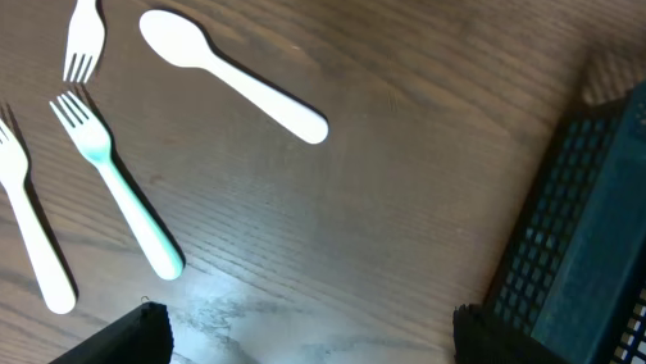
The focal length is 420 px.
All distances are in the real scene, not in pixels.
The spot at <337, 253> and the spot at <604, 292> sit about 22 centimeters from each other.
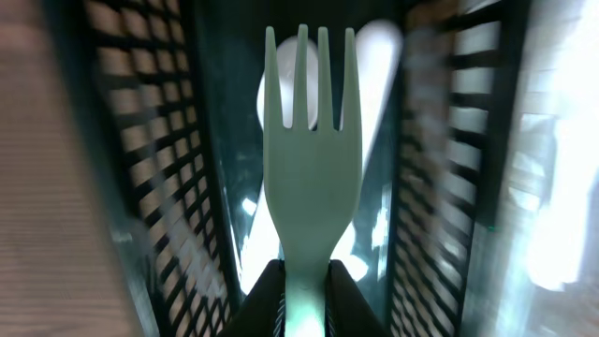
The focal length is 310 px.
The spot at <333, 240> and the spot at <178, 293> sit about 8 centimeters from each other.
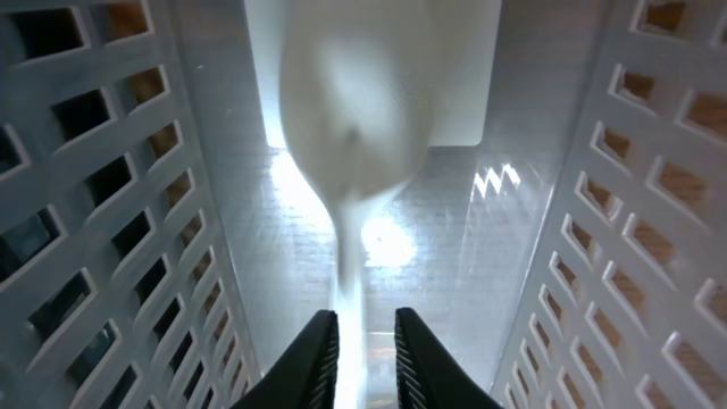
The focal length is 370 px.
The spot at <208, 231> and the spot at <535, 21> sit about 10 centimeters from each other.
